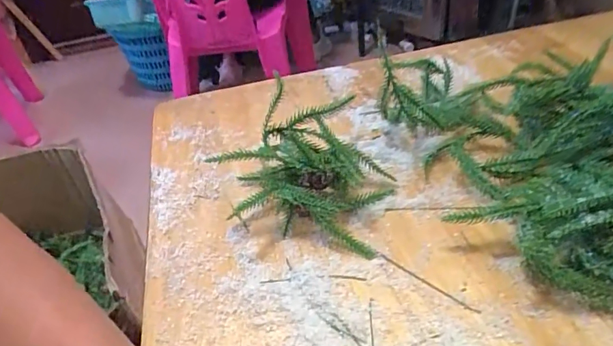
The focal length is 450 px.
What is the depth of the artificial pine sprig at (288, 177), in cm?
38.1
